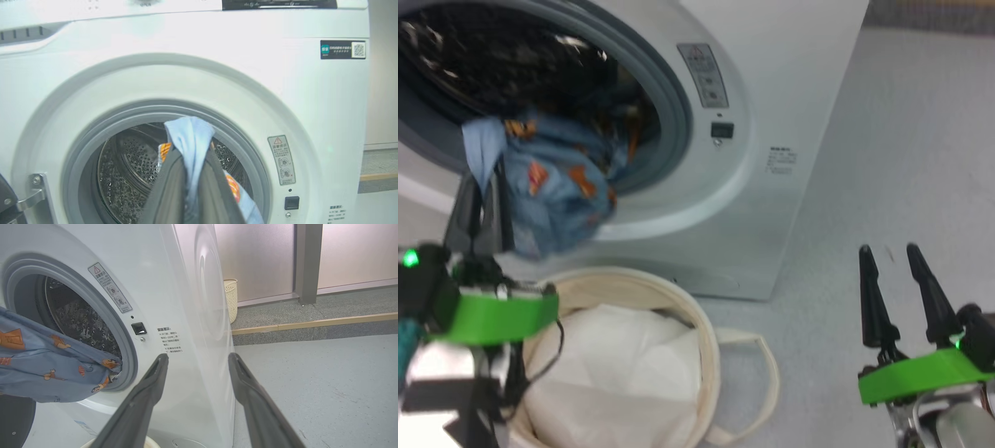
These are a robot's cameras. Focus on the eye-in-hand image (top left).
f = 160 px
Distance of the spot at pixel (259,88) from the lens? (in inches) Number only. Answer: 8.4
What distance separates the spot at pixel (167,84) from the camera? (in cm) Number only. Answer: 21.2
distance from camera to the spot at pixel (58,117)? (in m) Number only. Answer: 0.213
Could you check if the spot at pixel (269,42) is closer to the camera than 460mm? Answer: Yes.
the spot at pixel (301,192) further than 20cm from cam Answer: Yes.
